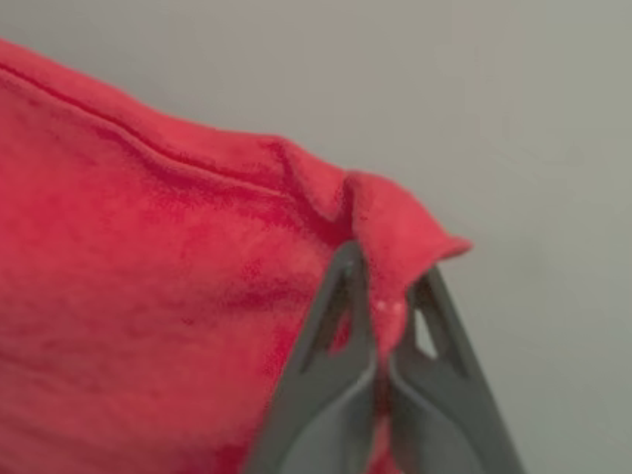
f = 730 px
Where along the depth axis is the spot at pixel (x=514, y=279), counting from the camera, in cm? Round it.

It's about 34 centimeters away.

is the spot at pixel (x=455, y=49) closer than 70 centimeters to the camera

yes

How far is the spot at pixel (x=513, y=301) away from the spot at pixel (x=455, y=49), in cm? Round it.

~13 centimeters

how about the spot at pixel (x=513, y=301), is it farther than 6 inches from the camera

yes

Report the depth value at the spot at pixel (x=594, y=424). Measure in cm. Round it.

Roughly 38 centimeters.

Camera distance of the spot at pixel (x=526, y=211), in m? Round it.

The camera is 0.32 meters from the spot at pixel (x=526, y=211).

